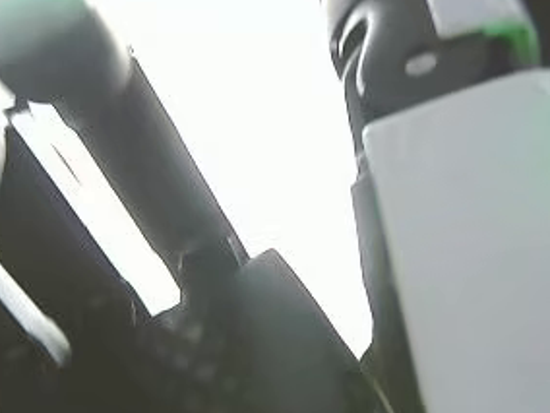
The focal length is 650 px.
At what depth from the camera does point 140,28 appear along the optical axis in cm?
47.4

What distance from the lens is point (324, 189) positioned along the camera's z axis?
620mm

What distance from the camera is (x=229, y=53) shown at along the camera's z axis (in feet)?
1.728

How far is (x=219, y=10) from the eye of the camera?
0.515 metres

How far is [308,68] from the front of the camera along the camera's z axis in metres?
0.583

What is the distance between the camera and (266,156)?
0.568 m

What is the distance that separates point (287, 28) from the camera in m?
0.561

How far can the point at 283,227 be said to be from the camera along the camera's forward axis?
0.595 meters
